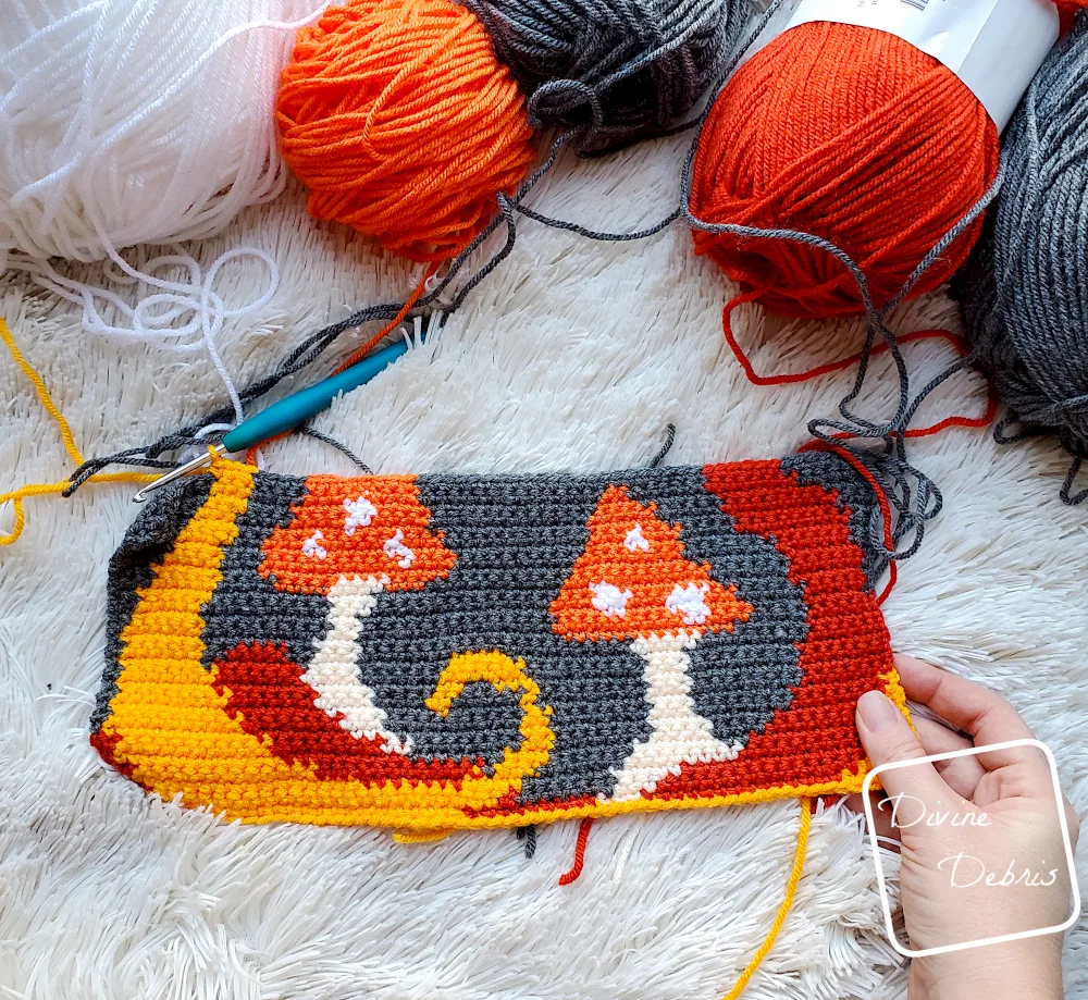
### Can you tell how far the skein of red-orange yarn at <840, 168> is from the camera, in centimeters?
49.9

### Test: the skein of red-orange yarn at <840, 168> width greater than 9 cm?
yep

